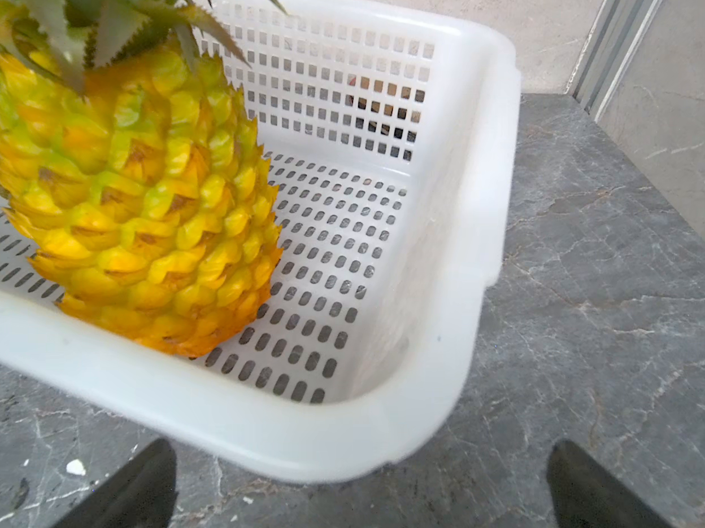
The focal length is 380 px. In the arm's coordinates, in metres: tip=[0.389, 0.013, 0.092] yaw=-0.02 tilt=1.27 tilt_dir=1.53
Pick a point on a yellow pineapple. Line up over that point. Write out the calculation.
Yellow pineapple: pixel (101, 122)
Spot straight below the gripper: (372, 456)
Error right in the picture ≈ -0.084 m
Error up in the picture ≈ 0.069 m
Picture right, in the arm's axes = (cos(yaw), sin(yaw)) = (cos(-0.02), sin(-0.02)) = (1.000, -0.020)
Picture up, in the arm's axes = (-sin(yaw), cos(yaw)) = (0.020, 1.000)
Move = error right × picture right + error up × picture up = -0.084 × (1.000, -0.020) + 0.069 × (0.020, 1.000) = (-0.083, 0.071) m
Goal = tip + move = (0.389, 0.013) + (-0.083, 0.071) = (0.306, 0.084) m
Distance to move = √((-0.083)² + 0.071²) = 0.109 m
Lined up before the move (within 0.02 m)? 0.109 ≥ 0.02, so no
